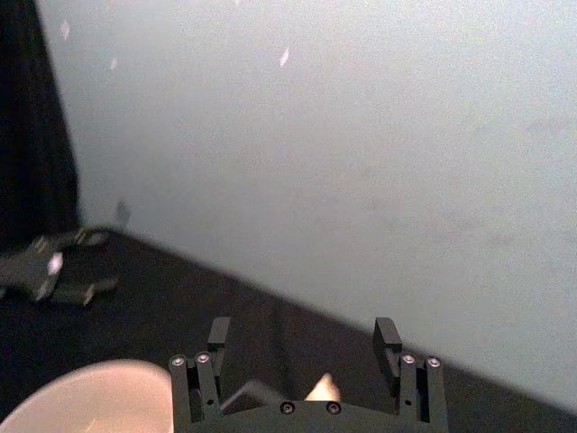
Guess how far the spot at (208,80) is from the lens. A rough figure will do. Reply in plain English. Approximately 57 cm.
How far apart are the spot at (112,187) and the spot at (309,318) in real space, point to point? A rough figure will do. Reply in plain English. Straight line: 60 cm.
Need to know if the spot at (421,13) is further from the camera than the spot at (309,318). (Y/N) N
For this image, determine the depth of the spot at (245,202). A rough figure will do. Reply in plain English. Estimated at 59 cm.
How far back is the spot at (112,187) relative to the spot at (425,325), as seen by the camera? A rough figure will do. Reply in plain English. It's 39 cm farther away.
